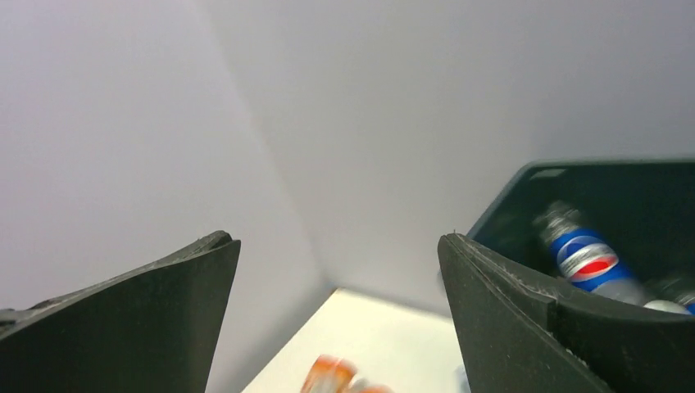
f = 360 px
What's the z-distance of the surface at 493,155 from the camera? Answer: 51.2cm
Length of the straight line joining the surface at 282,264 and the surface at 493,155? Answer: 55.6cm
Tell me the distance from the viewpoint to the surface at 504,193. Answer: 43.1cm
